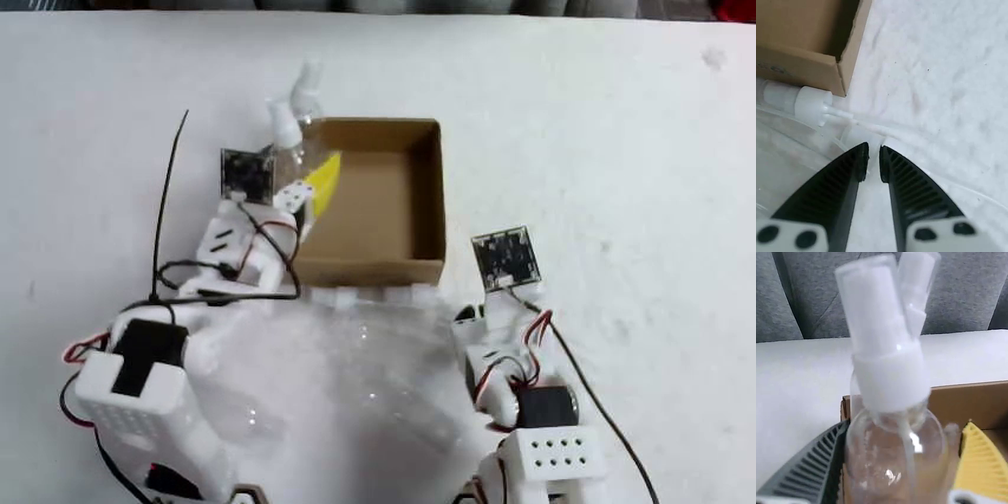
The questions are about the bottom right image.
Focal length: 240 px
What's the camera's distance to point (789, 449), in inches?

7.4 in

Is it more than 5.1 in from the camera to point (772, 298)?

Yep

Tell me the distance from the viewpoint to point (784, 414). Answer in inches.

8.5 in

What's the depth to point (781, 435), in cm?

19.8 cm

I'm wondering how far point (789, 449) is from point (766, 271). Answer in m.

0.222 m

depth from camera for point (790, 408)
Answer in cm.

22.2 cm

